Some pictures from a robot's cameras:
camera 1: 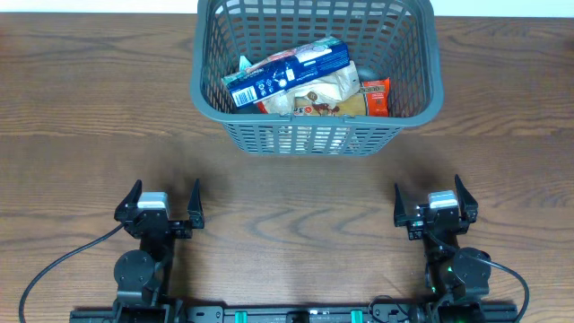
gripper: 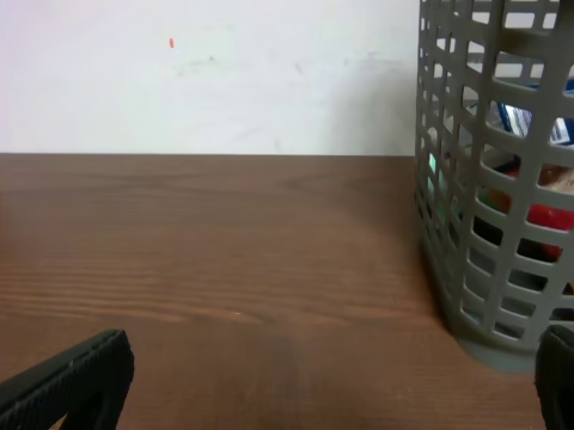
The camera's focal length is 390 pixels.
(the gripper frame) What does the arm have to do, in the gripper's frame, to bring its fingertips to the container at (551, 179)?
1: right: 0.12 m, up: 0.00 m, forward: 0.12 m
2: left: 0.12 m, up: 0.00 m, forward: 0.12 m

1

